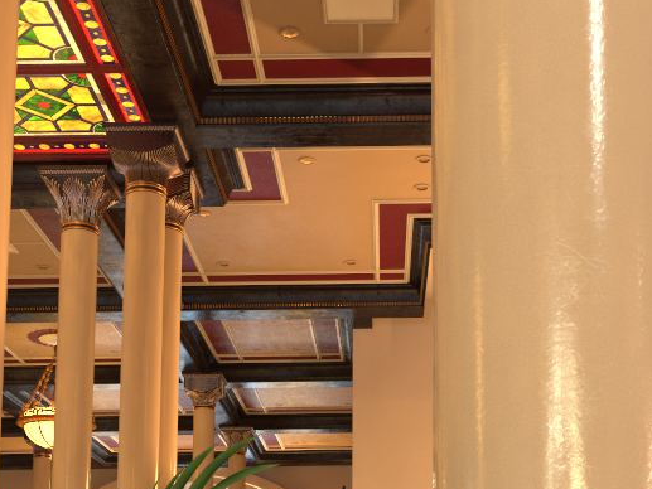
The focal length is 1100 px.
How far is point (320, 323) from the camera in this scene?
54.9 ft

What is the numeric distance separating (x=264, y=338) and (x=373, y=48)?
8.30 metres

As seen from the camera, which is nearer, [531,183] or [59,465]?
[531,183]

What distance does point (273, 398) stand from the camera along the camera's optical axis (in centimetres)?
2114

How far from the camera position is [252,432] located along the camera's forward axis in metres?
22.2

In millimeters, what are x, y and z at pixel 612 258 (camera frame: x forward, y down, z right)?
(1181, 14, 301)

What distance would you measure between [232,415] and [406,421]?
674 centimetres

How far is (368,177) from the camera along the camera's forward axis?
1210 cm

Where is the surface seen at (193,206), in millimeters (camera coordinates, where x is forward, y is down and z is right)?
(11263, -341, -1306)

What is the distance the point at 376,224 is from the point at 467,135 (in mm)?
11887

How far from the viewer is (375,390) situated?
616 inches

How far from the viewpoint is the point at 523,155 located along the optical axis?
1.25 m

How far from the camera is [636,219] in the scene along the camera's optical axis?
1199 mm

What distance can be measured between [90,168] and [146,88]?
161 cm

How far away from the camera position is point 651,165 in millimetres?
1224

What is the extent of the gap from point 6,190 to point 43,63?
4186 millimetres

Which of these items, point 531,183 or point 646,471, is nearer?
point 646,471

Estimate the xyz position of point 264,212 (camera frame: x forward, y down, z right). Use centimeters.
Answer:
(1297, -33, -71)

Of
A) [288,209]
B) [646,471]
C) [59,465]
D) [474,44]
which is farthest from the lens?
[288,209]

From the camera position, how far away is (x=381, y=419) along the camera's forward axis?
15.5 metres

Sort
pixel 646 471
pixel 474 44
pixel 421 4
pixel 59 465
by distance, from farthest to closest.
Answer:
pixel 59 465
pixel 421 4
pixel 474 44
pixel 646 471

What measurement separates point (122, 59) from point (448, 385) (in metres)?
9.00

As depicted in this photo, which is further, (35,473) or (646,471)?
(35,473)
